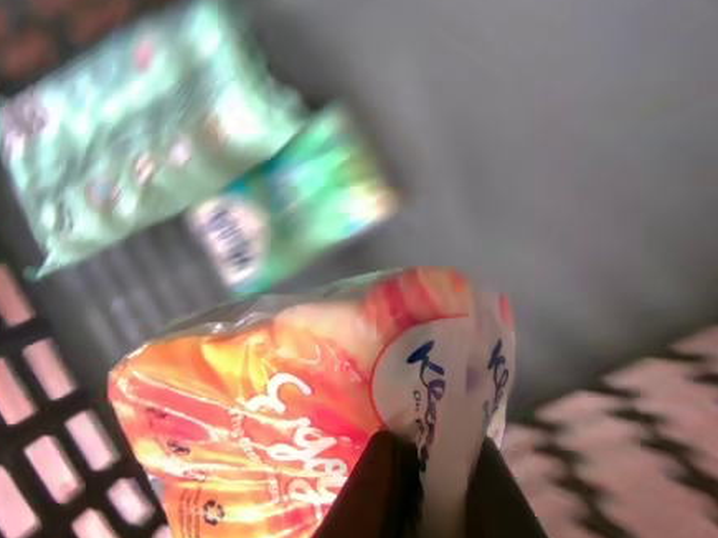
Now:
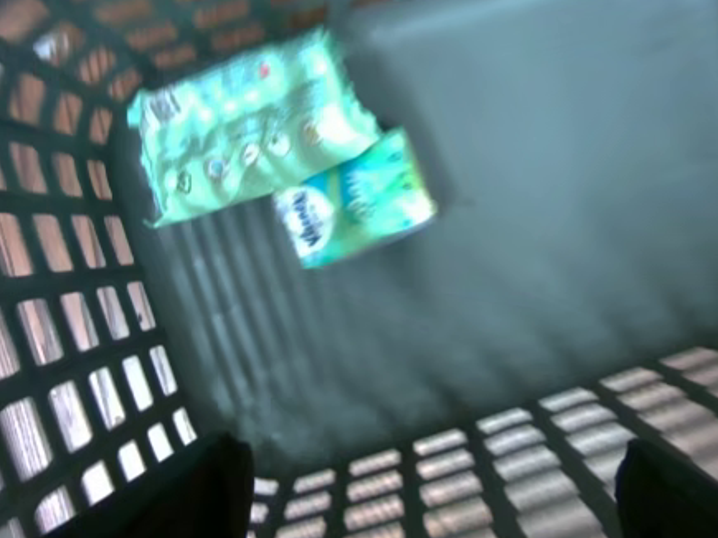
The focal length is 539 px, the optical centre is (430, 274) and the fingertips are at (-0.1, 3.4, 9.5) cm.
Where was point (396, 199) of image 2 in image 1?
[330, 201]
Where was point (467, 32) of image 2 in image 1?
out of view
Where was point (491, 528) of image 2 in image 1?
out of view
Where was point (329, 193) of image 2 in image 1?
[255, 201]
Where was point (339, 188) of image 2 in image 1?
[265, 194]
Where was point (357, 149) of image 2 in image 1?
[276, 143]
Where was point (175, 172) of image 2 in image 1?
[53, 203]
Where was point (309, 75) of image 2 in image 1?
[198, 56]
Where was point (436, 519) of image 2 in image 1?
out of view
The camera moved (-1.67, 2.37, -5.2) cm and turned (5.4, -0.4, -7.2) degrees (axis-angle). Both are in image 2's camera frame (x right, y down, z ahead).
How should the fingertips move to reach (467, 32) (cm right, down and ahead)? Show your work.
Match in image 1: out of view, so can't triangulate
Depth by eye ~ 30.0 cm
Right of the camera = (x - centre x) * depth / focal length = (467 - 430) * 30.0 / 539 = 2.1 cm
Down from the camera = (y - centre y) * depth / focal length = (32 - 274) * 30.0 / 539 = -13.5 cm
From the fingertips = (right, down, depth) - fingertips = (2.1, -13.5, 30.0) - (-0.1, 3.4, 9.5) = (2.2, -16.9, 20.5) cm
If I closed now, would that point be between the fingertips? no
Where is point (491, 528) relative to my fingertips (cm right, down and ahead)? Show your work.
Match in image 1: out of view, so can't triangulate
Depth by eye ~ 20.7 cm
Right of the camera ~ 2.3 cm
Down from the camera ~ 9.9 cm
From the fingertips = (right, down, depth) - fingertips = (2.3, 9.9, 20.7) - (-0.1, 3.4, 9.5) = (2.4, 6.5, 11.2) cm
If I closed now, would that point be between the fingertips? no
